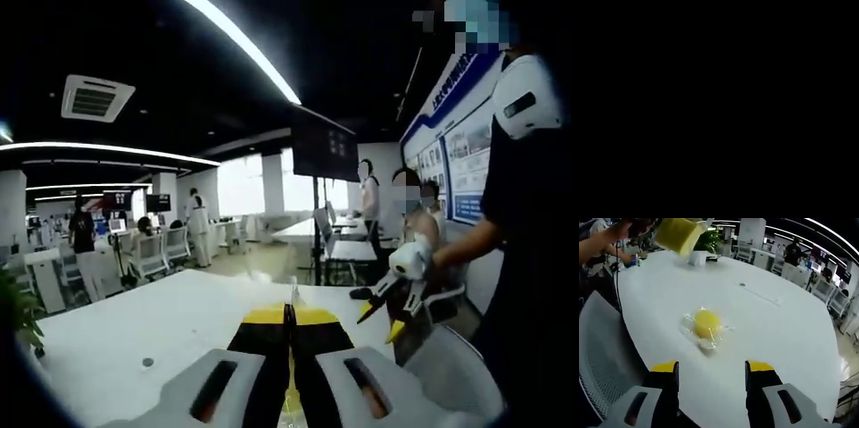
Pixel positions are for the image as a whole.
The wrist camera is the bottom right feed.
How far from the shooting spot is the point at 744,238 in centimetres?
413.2

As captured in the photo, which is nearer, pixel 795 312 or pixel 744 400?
pixel 744 400

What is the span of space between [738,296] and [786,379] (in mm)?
403

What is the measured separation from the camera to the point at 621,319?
1.013ft

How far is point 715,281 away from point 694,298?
7.91 inches

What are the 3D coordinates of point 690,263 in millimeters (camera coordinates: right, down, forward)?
(-235, -496, 808)

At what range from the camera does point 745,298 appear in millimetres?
498

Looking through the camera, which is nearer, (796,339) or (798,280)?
(796,339)

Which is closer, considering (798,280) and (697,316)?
(697,316)

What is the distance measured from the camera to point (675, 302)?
1.378 feet

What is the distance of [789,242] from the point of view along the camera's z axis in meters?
3.753

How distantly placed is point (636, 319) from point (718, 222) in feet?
21.042

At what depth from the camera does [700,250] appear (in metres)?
0.688

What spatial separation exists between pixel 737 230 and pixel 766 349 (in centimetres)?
605.9

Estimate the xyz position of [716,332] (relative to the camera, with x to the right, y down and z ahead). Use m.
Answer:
(-0.008, 0.025, 0.304)

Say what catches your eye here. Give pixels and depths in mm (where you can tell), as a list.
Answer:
- large white oval table (779, 331): 369 mm
- clear bag (678, 232)
- white pot (698, 258): 737 mm

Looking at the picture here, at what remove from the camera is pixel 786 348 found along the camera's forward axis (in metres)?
0.315

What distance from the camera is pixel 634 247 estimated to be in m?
1.613
